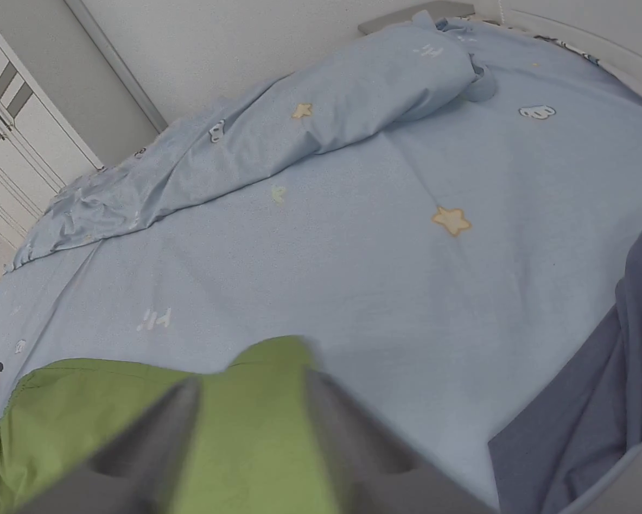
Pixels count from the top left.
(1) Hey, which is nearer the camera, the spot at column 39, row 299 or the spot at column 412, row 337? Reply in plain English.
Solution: The spot at column 412, row 337, it seems.
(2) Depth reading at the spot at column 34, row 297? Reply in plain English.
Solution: Estimated at 44.9 centimeters.
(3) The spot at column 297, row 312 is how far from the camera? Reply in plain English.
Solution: Close to 24.8 centimeters.
